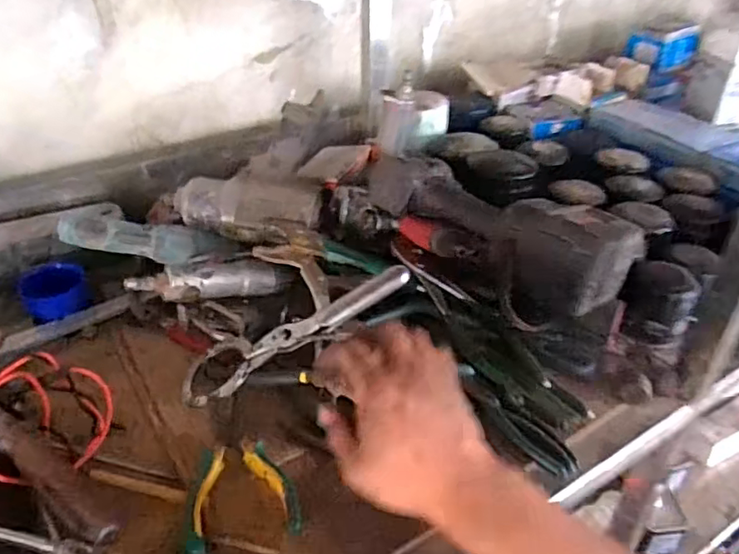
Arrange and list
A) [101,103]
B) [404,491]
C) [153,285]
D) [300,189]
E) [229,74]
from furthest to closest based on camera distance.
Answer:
[229,74]
[101,103]
[300,189]
[153,285]
[404,491]

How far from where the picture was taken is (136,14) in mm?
721

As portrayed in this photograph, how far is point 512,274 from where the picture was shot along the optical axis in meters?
0.530

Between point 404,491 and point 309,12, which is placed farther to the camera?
point 309,12

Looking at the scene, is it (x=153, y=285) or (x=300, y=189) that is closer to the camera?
(x=153, y=285)

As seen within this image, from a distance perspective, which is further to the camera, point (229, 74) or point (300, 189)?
point (229, 74)

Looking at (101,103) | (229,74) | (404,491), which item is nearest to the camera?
(404,491)

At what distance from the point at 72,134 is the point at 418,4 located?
0.568 meters

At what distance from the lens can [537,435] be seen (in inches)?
18.85

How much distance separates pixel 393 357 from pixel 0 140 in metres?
0.634

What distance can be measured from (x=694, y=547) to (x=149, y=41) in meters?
1.174

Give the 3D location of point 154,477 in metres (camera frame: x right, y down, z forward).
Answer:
(-0.175, 0.163, 0.462)

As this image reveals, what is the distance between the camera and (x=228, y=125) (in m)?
0.870

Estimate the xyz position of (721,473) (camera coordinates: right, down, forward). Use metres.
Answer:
(0.688, 0.385, 1.114)

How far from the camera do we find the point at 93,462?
1.480 ft

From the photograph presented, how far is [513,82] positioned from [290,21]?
14.30 inches

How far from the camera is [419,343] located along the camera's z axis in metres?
0.395

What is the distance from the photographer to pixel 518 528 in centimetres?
33.0

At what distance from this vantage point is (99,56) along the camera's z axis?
0.720m

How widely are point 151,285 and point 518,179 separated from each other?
447mm

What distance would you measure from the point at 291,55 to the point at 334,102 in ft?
0.384

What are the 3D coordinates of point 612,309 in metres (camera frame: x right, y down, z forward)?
(0.241, 0.032, 0.565)

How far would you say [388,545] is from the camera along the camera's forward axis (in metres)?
0.411
